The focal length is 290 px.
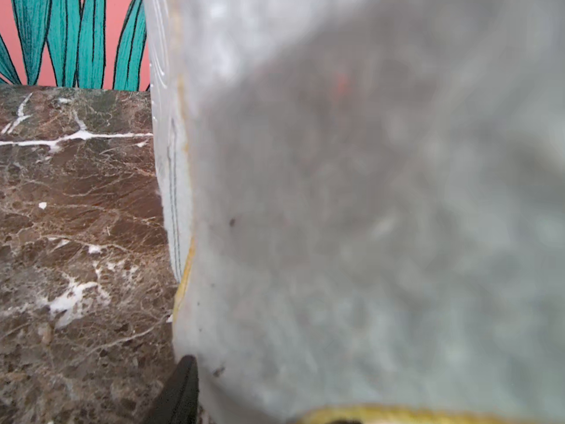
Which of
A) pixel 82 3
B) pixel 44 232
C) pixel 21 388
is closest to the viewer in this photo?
pixel 21 388

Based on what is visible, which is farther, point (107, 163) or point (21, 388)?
point (107, 163)

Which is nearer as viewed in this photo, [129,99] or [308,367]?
[308,367]

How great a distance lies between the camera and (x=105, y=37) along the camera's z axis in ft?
1.015

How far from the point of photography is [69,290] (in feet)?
0.555

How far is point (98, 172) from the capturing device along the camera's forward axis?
233 millimetres

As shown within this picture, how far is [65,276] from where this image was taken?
17.4 centimetres

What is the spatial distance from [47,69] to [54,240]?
25.7cm

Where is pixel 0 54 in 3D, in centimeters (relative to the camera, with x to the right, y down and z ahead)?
(-32.8, -17.1, 29.8)

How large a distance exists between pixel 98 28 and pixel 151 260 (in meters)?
0.275

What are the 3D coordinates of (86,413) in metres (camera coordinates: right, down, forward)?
(-0.095, 0.092, 0.135)

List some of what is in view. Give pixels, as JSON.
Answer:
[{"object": "hanging insole", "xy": [424, 174]}]

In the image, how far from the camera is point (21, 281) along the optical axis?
167mm

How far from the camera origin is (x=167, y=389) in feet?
0.254

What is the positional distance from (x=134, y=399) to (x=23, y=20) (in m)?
0.377

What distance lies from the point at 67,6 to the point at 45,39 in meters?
0.048

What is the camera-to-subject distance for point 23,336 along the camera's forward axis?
0.149 meters

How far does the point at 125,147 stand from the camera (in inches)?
10.18
